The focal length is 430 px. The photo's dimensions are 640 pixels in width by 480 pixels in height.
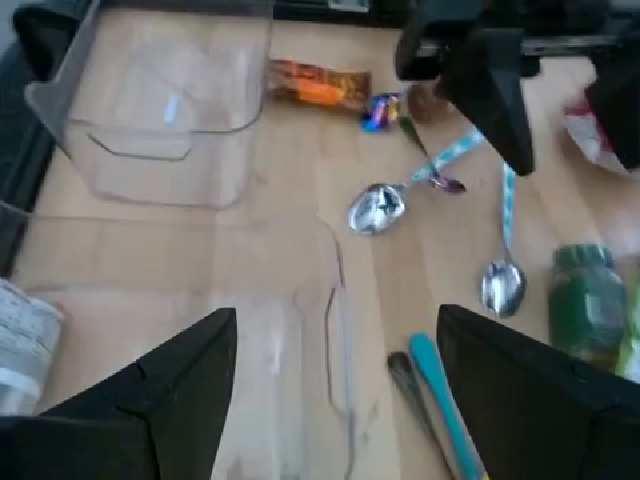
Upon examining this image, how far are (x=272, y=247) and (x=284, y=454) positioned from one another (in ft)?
0.537

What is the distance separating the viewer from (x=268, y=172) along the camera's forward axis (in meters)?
0.417

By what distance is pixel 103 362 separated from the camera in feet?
0.994

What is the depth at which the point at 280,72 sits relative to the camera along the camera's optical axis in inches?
17.94

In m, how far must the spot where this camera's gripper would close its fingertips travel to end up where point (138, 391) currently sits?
0.056

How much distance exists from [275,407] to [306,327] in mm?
65

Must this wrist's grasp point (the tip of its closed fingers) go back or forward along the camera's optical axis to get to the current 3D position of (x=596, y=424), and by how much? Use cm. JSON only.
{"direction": "back", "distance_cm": 5.1}

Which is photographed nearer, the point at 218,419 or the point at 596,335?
the point at 218,419

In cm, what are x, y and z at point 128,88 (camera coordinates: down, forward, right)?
(-16.0, 44.5, -20.3)

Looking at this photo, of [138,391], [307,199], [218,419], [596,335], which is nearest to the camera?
[138,391]

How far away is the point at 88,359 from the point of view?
0.991ft

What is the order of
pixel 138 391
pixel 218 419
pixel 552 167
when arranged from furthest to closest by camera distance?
1. pixel 552 167
2. pixel 218 419
3. pixel 138 391

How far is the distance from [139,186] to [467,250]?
0.297 meters

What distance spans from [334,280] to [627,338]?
0.207 meters

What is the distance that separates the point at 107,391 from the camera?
62 mm

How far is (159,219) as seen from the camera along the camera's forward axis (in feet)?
1.219

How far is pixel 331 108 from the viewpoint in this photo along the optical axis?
0.474 metres

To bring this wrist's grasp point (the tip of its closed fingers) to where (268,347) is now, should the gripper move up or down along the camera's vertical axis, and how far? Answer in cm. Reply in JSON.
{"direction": "down", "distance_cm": 6.2}

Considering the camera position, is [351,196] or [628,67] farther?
[351,196]

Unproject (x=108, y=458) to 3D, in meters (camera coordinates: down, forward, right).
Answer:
(0.025, 0.047, -0.024)

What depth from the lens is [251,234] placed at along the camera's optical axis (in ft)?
1.241

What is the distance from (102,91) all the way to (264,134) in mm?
178

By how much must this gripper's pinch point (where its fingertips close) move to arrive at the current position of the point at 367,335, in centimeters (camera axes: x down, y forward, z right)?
(5.6, 23.7, 3.4)

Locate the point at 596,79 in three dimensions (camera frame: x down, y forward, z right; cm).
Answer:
(-10.1, 28.2, 17.4)

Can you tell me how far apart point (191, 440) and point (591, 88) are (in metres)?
0.318

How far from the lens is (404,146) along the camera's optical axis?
0.462 m

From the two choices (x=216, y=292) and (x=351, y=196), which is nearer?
(x=216, y=292)
